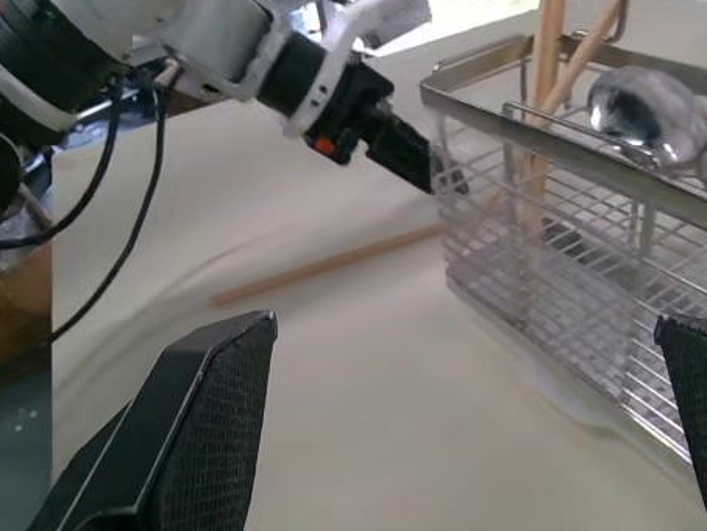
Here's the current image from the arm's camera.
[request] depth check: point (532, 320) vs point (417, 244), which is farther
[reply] point (417, 244)
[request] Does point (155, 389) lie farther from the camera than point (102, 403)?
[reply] nope
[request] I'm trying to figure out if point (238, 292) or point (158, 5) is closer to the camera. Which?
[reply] point (158, 5)
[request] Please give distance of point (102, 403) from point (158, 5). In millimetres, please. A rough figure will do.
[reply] roughly 219 mm
